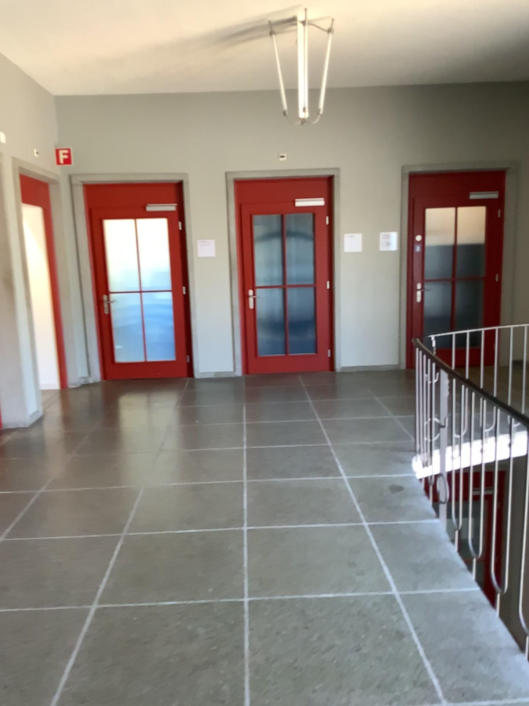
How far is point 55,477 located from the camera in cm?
410

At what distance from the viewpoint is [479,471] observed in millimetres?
2695

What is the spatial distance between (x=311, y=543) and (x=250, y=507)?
57 centimetres

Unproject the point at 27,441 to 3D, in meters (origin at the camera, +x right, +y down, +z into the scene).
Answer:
(-1.99, 0.81, 4.88)

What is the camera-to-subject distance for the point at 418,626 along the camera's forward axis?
2.41 meters

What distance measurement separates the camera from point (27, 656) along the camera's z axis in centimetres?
228

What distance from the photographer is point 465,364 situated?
15.1 ft

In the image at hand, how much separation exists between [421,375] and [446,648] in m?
1.69

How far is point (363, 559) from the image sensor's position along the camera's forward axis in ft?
9.59

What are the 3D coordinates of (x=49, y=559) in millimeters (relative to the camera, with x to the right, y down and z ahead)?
(-1109, 1112, 3006)

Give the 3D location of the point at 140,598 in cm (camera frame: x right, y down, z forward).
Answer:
(-56, 116, 265)

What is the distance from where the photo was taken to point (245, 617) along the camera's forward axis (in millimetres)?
2482

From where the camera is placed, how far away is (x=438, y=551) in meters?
2.97

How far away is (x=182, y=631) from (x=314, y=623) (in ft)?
1.82

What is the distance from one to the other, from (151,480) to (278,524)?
3.60 feet

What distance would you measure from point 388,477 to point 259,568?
4.50 feet

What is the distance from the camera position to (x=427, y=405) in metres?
3.48
